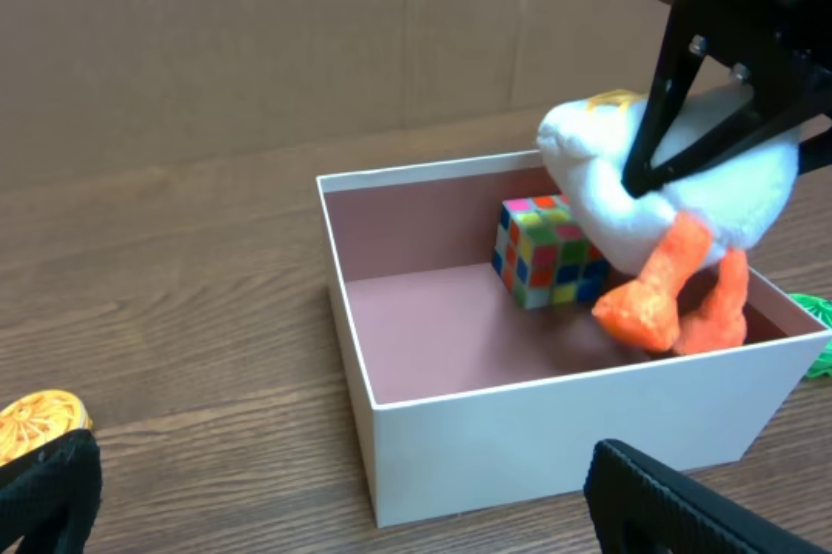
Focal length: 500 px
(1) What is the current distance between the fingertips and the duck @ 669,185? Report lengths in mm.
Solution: My estimate: 186 mm.
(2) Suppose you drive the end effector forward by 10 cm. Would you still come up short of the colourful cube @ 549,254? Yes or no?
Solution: yes
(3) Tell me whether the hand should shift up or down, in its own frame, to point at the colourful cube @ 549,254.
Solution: Move down.
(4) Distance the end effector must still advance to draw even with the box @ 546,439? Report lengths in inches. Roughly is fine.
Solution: Around 3 in forward.
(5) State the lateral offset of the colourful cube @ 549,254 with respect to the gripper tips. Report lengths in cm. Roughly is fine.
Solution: Roughly 13 cm right.
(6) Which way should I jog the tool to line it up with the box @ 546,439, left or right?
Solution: I'd say right.
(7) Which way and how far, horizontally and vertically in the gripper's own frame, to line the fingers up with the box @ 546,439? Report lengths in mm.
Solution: It's 83 mm right and 77 mm down in the gripper's frame.
